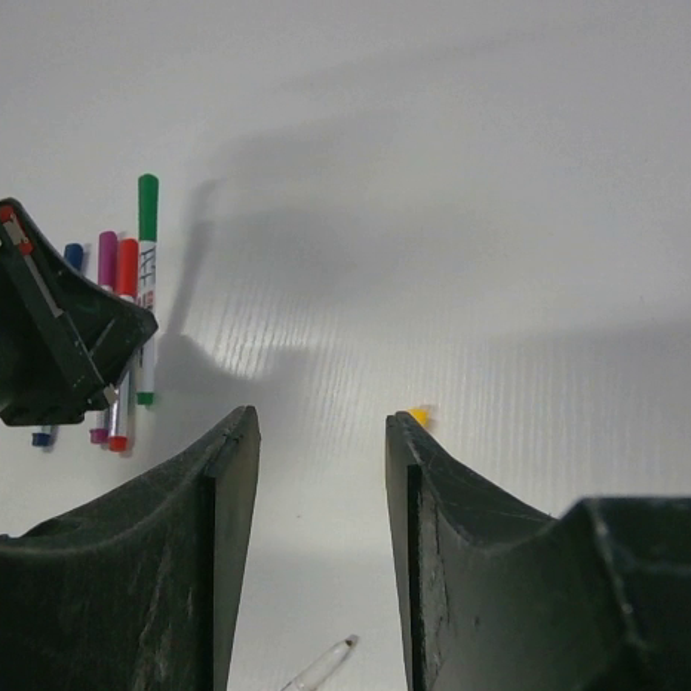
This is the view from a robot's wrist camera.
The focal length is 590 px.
**Question:** In a photo editor, should I drag the capped pens at pixel (128, 264) left or right to bring it horizontally closer to the uncapped grey pen at pixel (312, 675)?
**Answer:** Right.

**Question:** Which direction would be a mistaken instruction for sliding from the capped pens at pixel (128, 264) over to the uncapped grey pen at pixel (312, 675) in this image, right or left?
**Answer:** Left.

